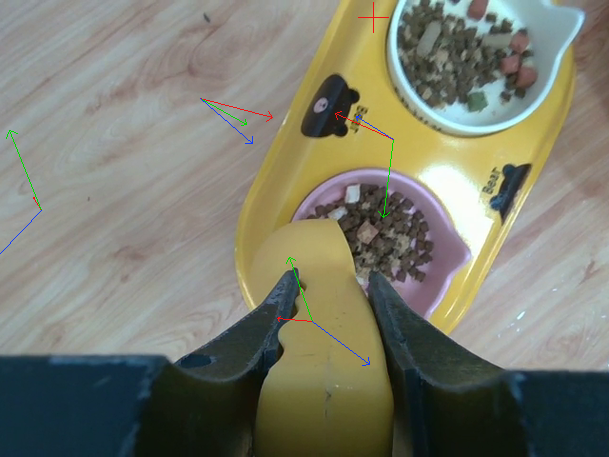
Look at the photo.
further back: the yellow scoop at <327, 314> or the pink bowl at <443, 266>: pink bowl
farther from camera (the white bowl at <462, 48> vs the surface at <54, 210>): surface at <54, 210>
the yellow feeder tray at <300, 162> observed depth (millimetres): 306
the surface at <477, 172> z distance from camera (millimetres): 301
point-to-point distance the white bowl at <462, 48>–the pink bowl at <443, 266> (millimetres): 166
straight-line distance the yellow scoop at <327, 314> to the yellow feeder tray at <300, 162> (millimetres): 214
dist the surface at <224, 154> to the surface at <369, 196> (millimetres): 126
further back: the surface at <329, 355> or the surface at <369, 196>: surface at <369, 196>
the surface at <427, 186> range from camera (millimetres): 303
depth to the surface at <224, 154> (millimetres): 347
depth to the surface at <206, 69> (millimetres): 344
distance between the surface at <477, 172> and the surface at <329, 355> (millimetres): 264
